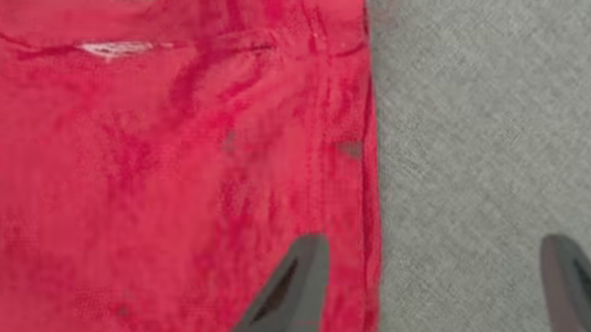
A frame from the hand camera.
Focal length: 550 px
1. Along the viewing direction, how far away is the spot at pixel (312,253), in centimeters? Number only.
10.1
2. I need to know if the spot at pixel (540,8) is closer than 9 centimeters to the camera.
no
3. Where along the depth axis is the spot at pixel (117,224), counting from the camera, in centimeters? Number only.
18.7
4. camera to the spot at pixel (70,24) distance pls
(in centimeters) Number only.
18.5
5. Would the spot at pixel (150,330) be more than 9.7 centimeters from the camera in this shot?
yes
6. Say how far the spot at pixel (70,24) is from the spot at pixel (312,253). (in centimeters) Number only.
12.2
